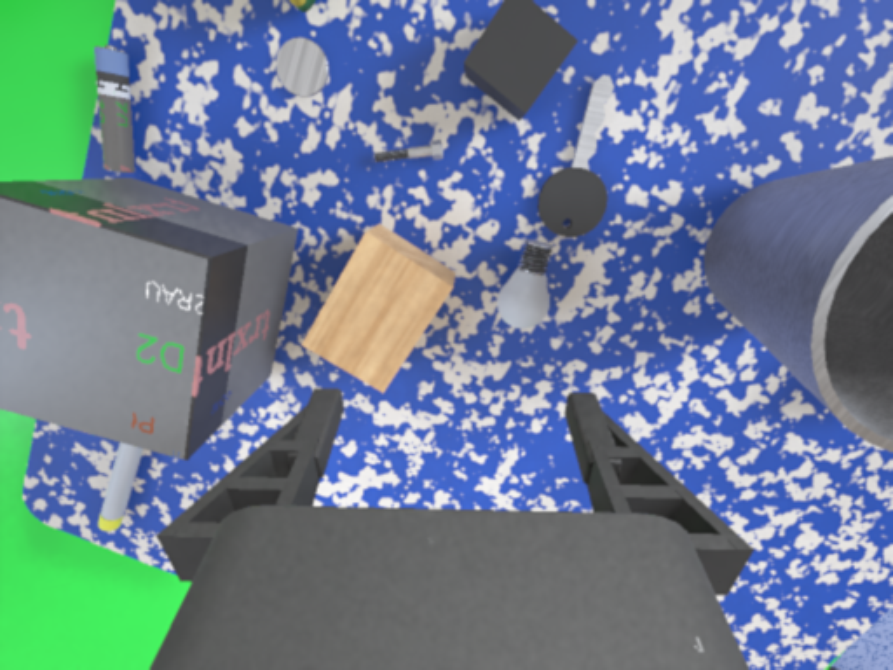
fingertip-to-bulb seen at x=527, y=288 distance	65mm.
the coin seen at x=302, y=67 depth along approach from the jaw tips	95mm.
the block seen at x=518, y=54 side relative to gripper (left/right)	Right.
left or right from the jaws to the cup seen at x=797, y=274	Right.
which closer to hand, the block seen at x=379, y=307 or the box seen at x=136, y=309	The block.
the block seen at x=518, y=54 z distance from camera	155mm.
